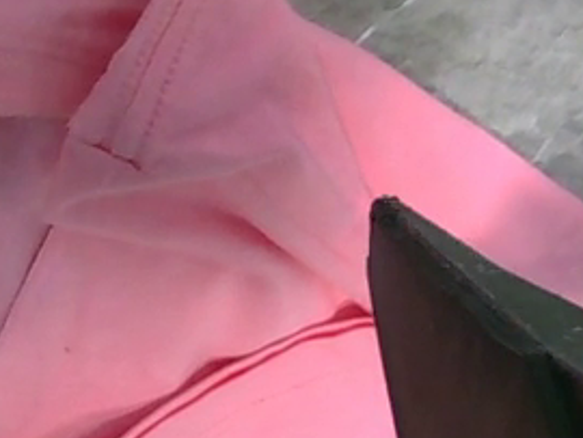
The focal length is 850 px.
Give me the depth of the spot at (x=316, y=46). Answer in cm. Roughly 19.3 centimeters from the viewpoint.
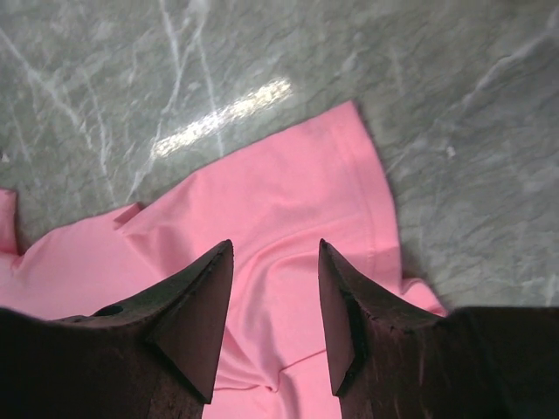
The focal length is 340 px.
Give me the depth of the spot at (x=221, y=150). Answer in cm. Roughly 25.0 centimeters from the viewpoint.
